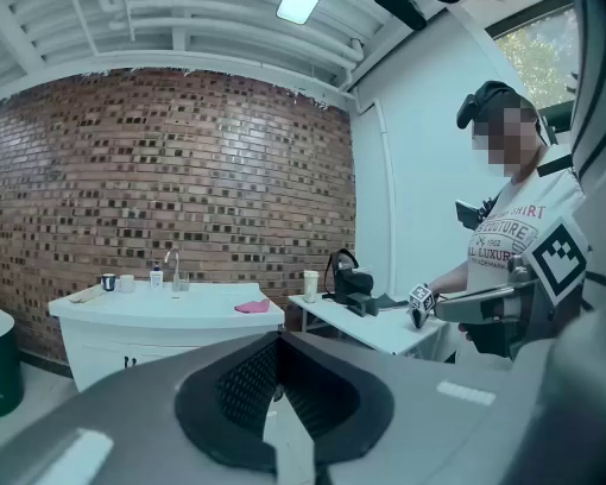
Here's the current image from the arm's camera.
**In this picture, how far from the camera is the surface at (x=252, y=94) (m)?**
Somewhere near 1.19 metres.

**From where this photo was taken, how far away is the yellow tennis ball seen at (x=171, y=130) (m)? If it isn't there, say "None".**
None

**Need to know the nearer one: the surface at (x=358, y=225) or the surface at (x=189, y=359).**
I'd say the surface at (x=189, y=359).

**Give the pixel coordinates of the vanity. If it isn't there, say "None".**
(x=168, y=313)

